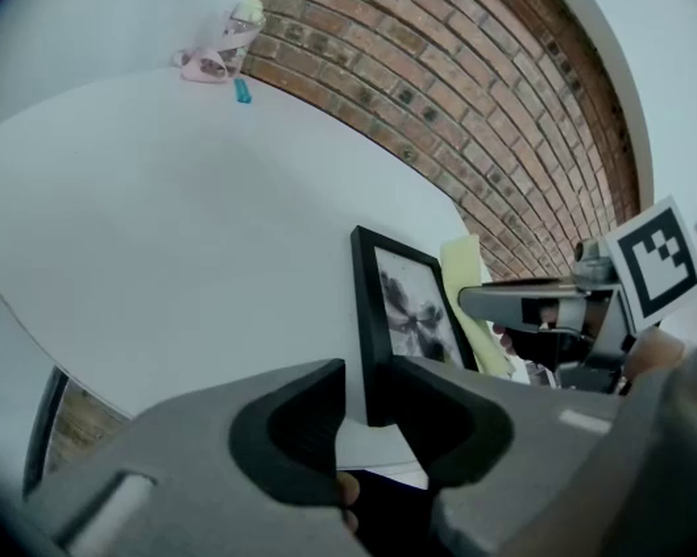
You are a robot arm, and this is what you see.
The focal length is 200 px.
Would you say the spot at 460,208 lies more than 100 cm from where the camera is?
No.
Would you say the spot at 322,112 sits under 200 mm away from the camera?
No.
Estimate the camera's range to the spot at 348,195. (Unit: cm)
22.0 cm.
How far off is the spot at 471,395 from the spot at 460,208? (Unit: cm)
68.6 cm.
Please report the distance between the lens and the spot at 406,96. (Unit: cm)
36.6 cm.
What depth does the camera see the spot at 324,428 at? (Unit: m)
0.080 m.
